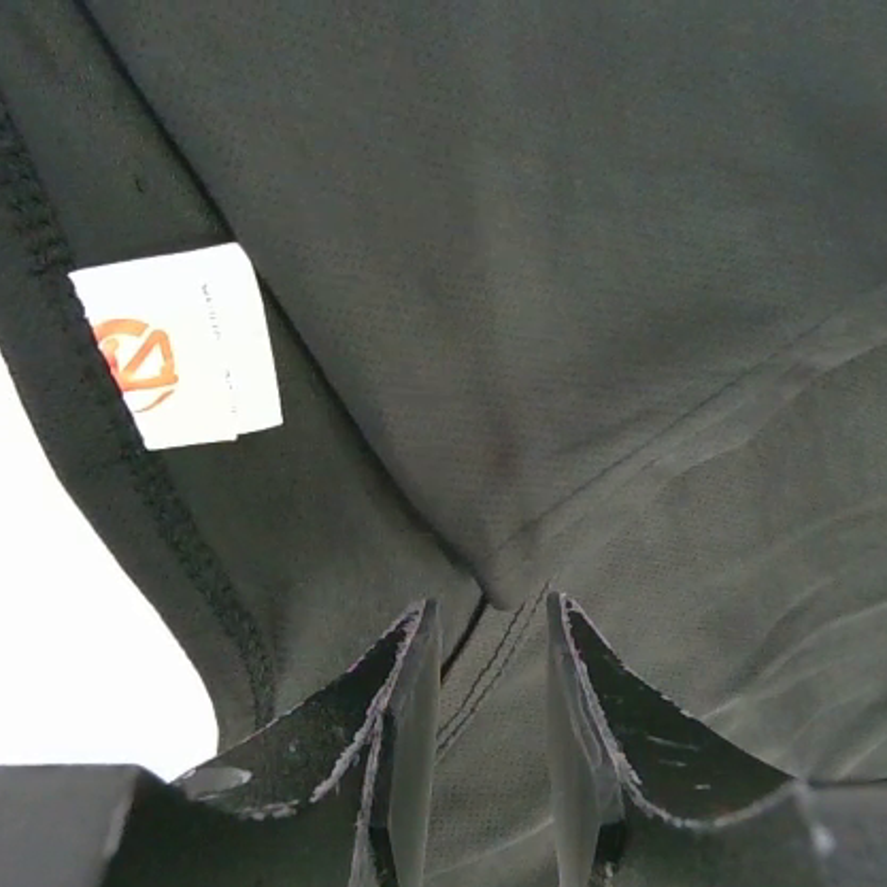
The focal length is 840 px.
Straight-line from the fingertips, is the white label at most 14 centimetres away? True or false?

true

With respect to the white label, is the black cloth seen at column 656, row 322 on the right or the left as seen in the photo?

right

